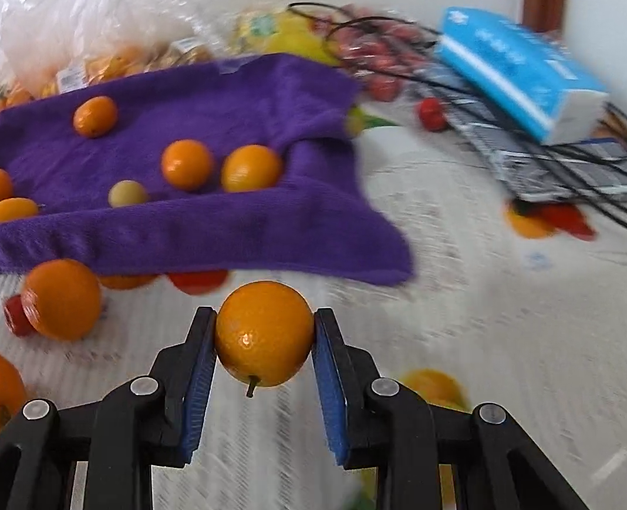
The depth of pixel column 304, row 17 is 0.35 m.
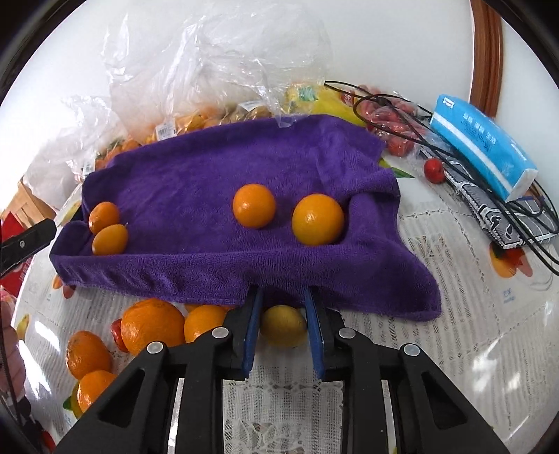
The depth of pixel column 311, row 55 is 0.17 m.
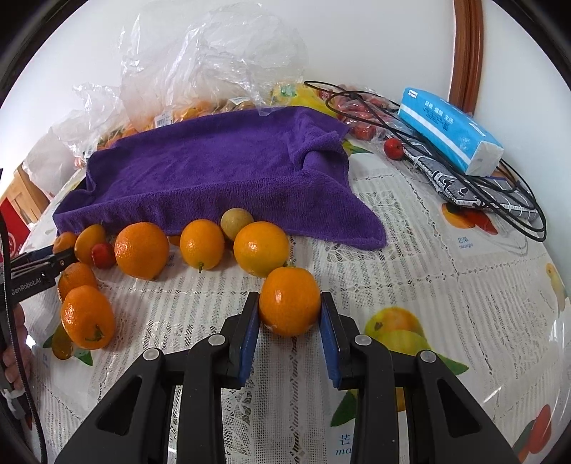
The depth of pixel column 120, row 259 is 0.12 m.
